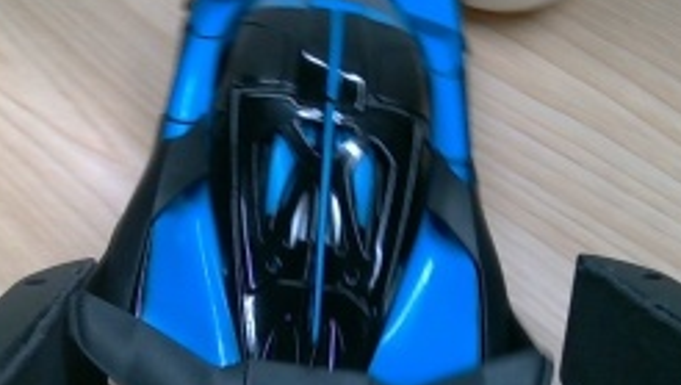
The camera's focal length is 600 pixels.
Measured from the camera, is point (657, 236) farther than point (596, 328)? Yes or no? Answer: yes
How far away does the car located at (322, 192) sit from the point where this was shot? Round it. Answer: 0.08 meters
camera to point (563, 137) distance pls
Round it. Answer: 0.17 meters
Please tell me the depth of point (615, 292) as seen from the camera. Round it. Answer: 0.08 meters
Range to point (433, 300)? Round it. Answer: 0.08 meters
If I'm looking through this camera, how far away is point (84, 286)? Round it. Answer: 0.08 meters
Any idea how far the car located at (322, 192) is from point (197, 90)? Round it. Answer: 0.03 meters
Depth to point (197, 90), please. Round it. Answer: 0.10 meters
